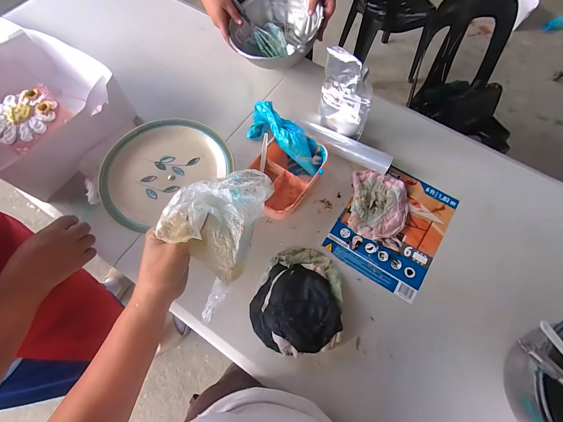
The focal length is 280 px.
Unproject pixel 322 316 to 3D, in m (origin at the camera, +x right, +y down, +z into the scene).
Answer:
(0.079, 0.203, 0.527)

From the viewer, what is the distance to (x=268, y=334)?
0.533 metres

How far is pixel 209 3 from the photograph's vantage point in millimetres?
712

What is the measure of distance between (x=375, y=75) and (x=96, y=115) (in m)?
2.059

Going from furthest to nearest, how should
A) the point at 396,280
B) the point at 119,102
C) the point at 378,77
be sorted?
the point at 378,77 → the point at 119,102 → the point at 396,280

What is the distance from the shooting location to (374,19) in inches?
61.54

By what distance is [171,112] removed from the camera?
125.6cm

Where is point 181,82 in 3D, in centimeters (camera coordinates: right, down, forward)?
(-44.9, -57.9, 124.0)

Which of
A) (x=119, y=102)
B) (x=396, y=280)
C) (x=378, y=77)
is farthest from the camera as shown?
(x=378, y=77)

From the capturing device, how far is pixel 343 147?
67.4 centimetres

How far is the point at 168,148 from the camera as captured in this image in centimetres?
59.7

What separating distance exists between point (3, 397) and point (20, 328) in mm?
363

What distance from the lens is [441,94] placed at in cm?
118.9

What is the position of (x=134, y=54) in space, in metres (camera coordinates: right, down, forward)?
(-0.609, -0.650, 1.140)

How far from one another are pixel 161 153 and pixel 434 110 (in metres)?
1.138

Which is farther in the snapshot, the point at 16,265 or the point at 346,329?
the point at 346,329

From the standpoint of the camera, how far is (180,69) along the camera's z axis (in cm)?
121.7

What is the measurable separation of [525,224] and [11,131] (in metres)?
1.190

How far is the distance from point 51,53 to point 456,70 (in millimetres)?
2450

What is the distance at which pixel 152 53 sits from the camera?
1159mm

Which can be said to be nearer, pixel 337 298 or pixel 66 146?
pixel 337 298

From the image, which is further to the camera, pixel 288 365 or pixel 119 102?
pixel 119 102

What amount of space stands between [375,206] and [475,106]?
86.3 cm
